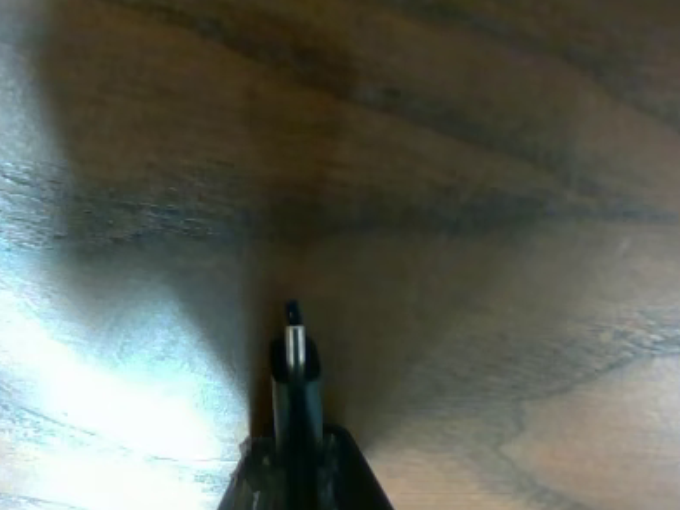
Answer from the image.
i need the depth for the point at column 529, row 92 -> Roughly 2.6 in.
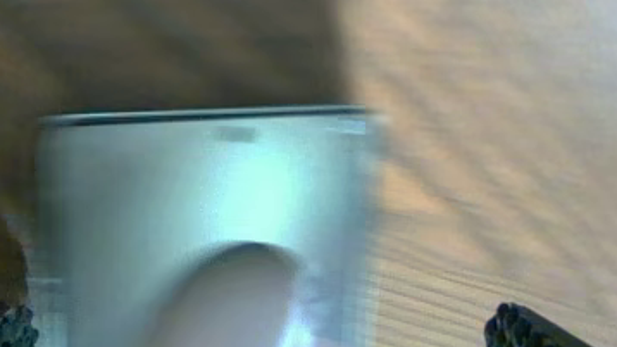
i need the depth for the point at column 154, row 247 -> Roughly 4.3 in.
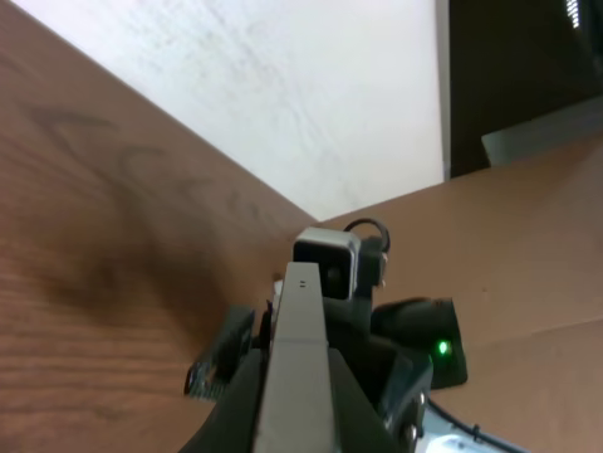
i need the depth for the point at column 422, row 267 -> Roughly 42.0 in.
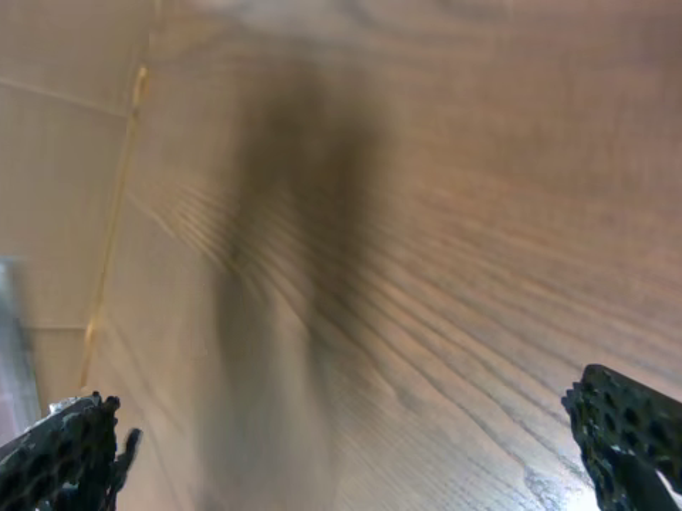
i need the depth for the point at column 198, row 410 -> Roughly 18.2 in.
